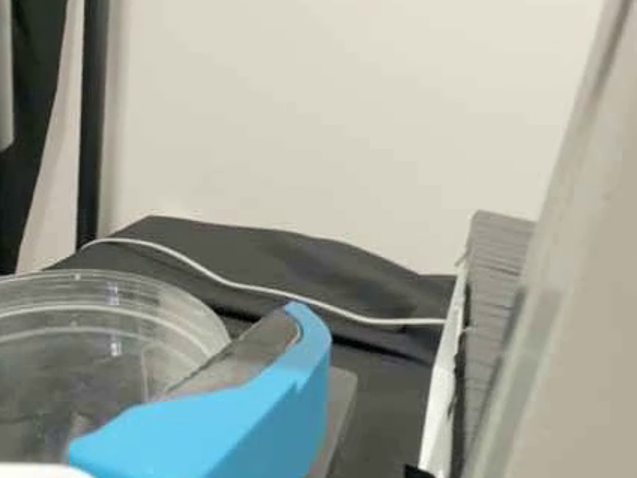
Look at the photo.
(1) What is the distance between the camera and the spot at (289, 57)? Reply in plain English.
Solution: The spot at (289, 57) lies at roughly 82.4 cm from the camera.
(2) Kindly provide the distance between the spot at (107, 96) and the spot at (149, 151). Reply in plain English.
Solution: The estimated distance from the spot at (149, 151) to the spot at (107, 96) is 9.0 cm.
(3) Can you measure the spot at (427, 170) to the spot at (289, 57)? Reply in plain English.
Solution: The actual distance between the spot at (427, 170) and the spot at (289, 57) is close to 21.6 cm.
